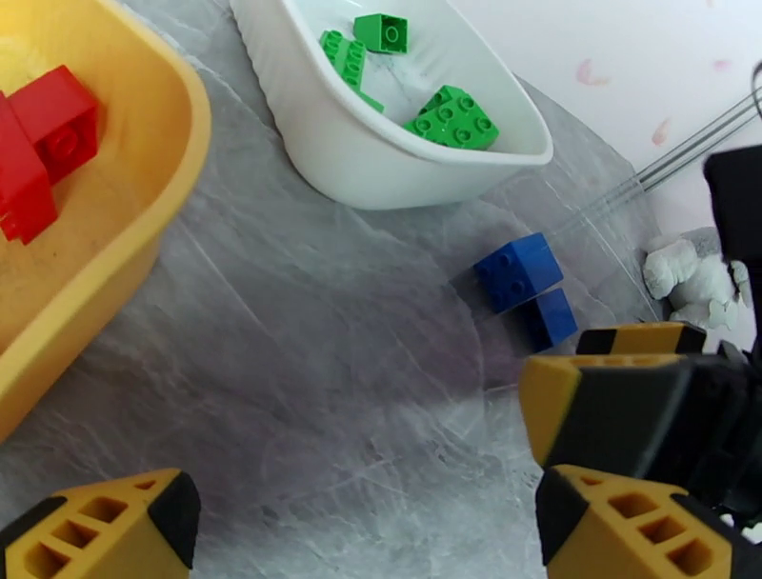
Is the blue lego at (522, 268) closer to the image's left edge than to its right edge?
no
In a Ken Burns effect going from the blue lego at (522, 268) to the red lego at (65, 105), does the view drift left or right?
left
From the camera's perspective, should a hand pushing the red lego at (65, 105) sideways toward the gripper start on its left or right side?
left
